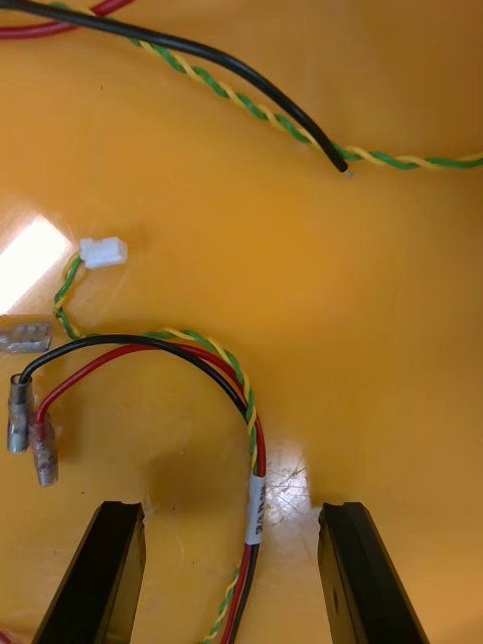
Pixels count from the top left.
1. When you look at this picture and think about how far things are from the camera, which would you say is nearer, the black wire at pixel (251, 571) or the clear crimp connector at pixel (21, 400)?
The clear crimp connector.
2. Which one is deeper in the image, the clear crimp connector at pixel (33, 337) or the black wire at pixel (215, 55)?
The clear crimp connector.
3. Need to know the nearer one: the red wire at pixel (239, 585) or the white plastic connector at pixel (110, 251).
The white plastic connector.
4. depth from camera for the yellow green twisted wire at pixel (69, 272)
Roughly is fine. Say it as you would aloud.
Nine centimetres.
